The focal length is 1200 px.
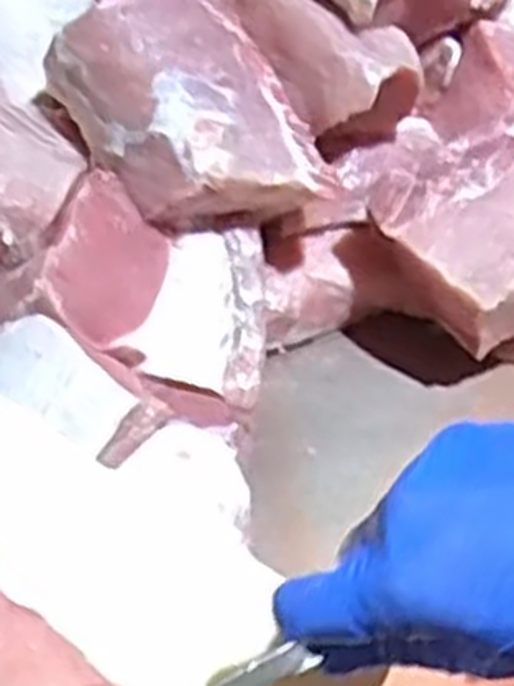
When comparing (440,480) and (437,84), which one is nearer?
(440,480)

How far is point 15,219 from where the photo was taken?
72.4 cm

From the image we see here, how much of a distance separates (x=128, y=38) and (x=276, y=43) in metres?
0.099

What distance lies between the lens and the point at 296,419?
80.2cm

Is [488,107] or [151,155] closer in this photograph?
[151,155]

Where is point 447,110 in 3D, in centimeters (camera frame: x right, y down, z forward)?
(13.3, -16.2, 86.4)

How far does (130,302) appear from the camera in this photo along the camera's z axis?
72.8 centimetres

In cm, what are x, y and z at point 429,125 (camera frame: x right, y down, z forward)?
(12.1, -15.2, 86.5)

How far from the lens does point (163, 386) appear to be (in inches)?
28.61

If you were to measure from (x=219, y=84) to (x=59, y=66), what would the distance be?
10.1cm

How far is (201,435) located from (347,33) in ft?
0.889

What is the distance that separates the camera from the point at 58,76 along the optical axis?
0.767 metres

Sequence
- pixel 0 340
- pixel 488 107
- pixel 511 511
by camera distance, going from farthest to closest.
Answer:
pixel 488 107, pixel 0 340, pixel 511 511

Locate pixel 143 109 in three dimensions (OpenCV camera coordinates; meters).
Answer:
(-0.069, -0.140, 0.736)

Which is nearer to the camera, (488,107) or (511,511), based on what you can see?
(511,511)

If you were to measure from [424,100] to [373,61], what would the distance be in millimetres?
132

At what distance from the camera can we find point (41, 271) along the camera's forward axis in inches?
27.50

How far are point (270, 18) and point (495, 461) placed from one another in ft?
1.541

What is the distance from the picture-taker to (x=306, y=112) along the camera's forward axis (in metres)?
0.773

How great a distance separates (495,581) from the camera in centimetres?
37.5

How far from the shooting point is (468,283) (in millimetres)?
758

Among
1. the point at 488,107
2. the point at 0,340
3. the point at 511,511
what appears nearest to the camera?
the point at 511,511

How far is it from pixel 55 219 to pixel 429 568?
0.418m
